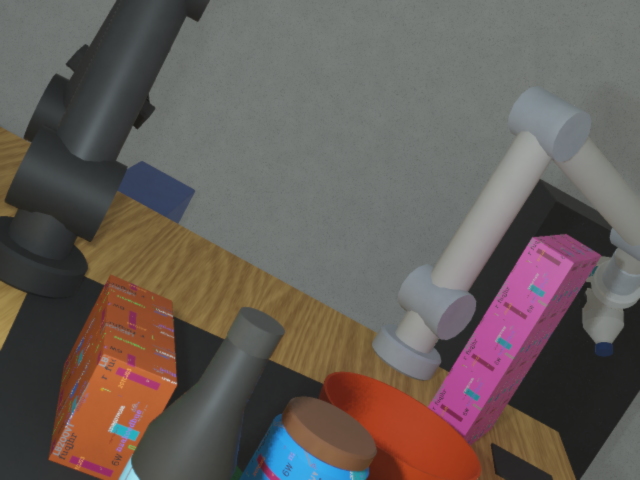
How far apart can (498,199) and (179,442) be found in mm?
861

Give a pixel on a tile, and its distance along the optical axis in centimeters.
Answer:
(515, 466), 130.3 centimeters

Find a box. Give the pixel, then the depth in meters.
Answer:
[114,380], 0.779 meters

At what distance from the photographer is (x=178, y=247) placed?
1.424m

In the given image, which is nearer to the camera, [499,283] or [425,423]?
[425,423]

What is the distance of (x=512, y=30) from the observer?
159.12 inches

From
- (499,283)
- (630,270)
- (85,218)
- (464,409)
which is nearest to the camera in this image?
(85,218)

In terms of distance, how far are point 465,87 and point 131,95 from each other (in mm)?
3189

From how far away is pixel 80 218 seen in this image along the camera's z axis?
1.037 metres

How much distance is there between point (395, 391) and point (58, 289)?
37.4 centimetres

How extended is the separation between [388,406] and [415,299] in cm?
32.4

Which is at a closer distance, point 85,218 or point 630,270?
point 85,218

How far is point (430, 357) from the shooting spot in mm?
1431

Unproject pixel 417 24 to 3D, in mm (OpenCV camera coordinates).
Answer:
(393, -868, 4136)

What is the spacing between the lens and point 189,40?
439.7cm

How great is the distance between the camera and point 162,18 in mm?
1061

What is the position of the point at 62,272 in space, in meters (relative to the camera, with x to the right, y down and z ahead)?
(-0.263, 0.033, 1.050)

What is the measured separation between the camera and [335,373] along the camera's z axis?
3.497ft

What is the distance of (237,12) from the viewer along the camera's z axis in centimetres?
432.7
